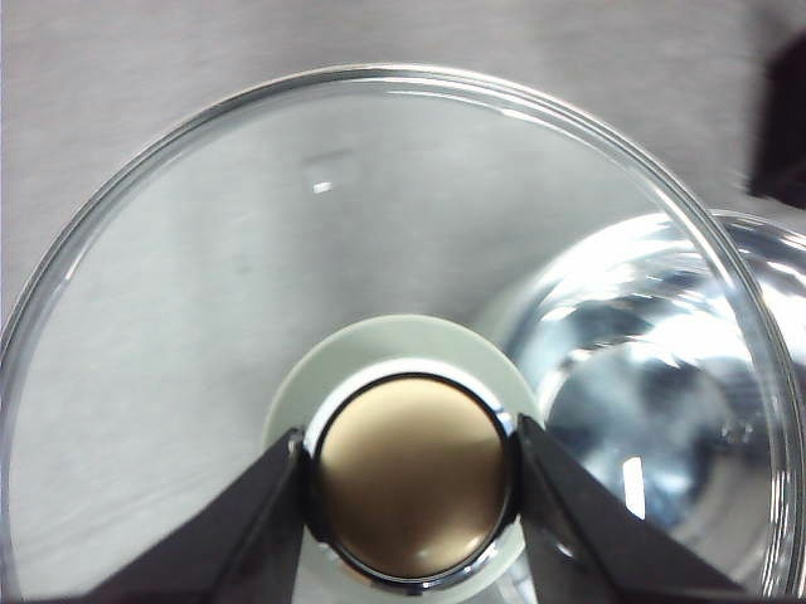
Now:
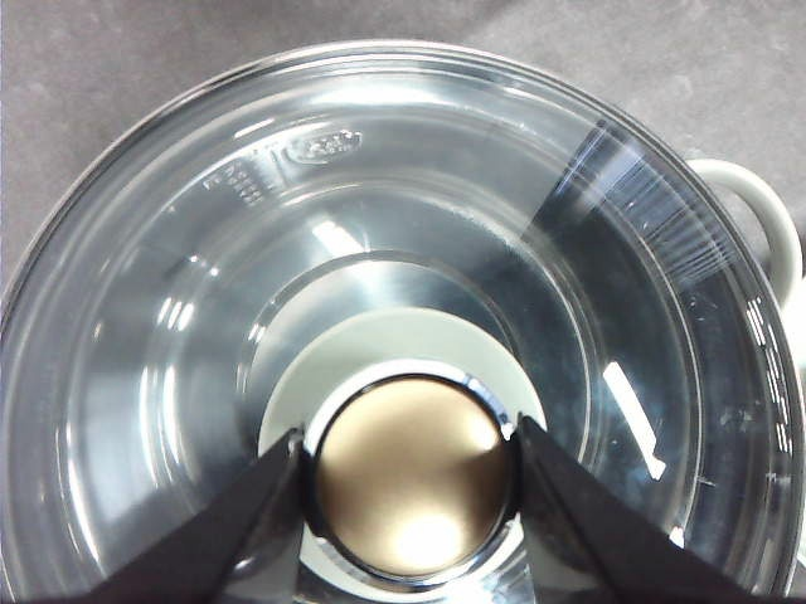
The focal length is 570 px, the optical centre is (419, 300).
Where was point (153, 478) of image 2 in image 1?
hidden
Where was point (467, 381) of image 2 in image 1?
moved
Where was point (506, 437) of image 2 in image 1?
moved
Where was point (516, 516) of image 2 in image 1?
moved
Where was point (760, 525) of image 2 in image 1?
out of view
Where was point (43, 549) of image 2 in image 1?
hidden
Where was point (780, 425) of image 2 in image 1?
out of view
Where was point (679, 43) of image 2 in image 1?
out of view
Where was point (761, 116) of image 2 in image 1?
out of view
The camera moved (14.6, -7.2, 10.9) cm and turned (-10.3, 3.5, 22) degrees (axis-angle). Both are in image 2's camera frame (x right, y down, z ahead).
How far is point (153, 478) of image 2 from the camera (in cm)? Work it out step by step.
In image 1: hidden, so can't triangulate
Depth by eye ≈ 20.9 cm
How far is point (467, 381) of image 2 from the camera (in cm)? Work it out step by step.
In image 1: it moved, so can't triangulate
Depth by eye ≈ 11.9 cm
